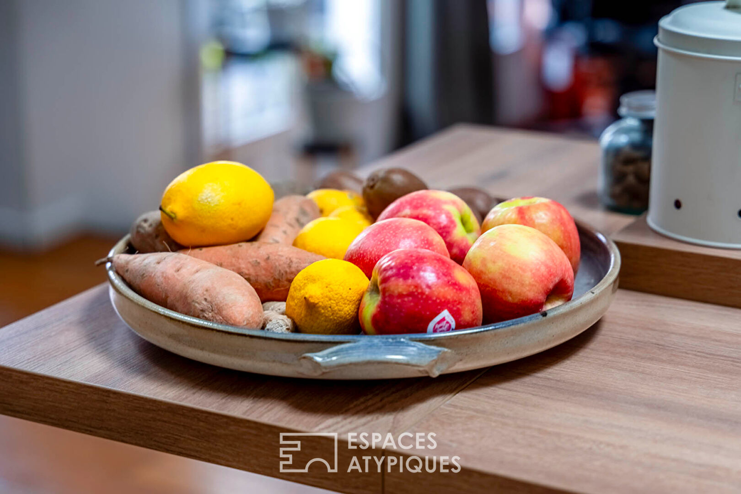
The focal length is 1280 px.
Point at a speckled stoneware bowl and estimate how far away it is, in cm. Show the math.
Pixel: (376, 346)
Opposite edges: (136, 332), (606, 309)
Size in pixels = sqrt((606 - 136)^2 + (332 - 309)^2) = 471 px
Physical size ≈ 30.5 cm
Depth = focal length * physical size / size in pixels = 1280 * 30.5 / 471 = 82.9 cm
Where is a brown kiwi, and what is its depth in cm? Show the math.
Pixel: (388, 188)
Opposite edges: (364, 200), (416, 175)
Size in pixels = sqrt((416 - 364)^2 + (200 - 175)^2) = 58 px
Physical size ≈ 4.7 cm
Depth = focal length * physical size / size in pixels = 1280 * 4.7 / 58 = 103.7 cm
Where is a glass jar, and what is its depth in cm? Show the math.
Pixel: (628, 155)
Opposite edges: (620, 211), (637, 91)
Size in pixels = sqrt((637 - 620)^2 + (211 - 91)^2) = 121 px
Physical size ≈ 11.1 cm
Depth = focal length * physical size / size in pixels = 1280 * 11.1 / 121 = 117.4 cm
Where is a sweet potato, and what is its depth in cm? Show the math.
Pixel: (191, 287)
Opposite edges: (111, 260), (261, 312)
Size in pixels = sqrt((261 - 111)^2 + (312 - 260)^2) = 159 px
Physical size ≈ 10.9 cm
Depth = focal length * physical size / size in pixels = 1280 * 10.9 / 159 = 87.7 cm
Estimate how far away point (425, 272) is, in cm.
83.7
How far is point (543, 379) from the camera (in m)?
0.87
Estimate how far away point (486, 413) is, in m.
0.82
